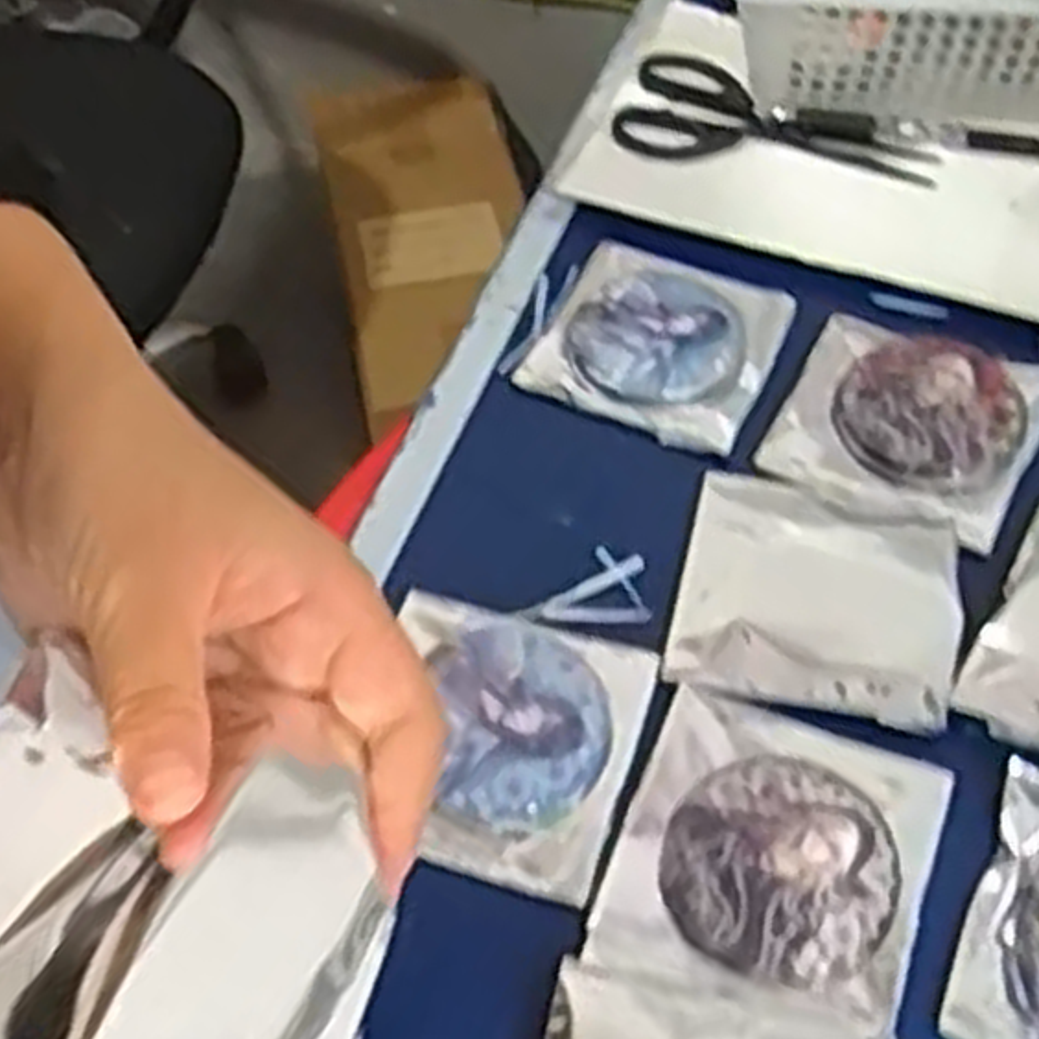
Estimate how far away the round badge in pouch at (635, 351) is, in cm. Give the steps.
Edge pixels: (555, 304), (763, 386)
Actual size ≈ 9.4 cm
Size in the image = √((763 − 555)² + (386 − 304)²) = 224 px
Focal length ≈ 1440 px
Depth = focal length × actual size / size in the image = 1440 × 9.4 / 224 = 60.4 cm
